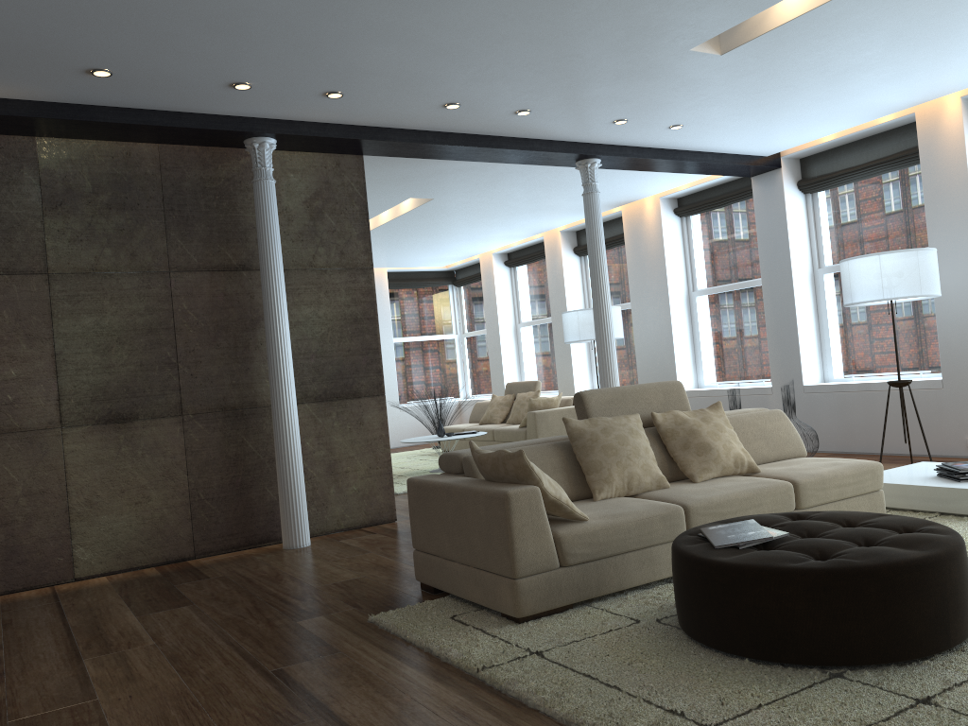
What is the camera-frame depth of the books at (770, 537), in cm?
327.3
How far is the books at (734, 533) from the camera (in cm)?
327.4
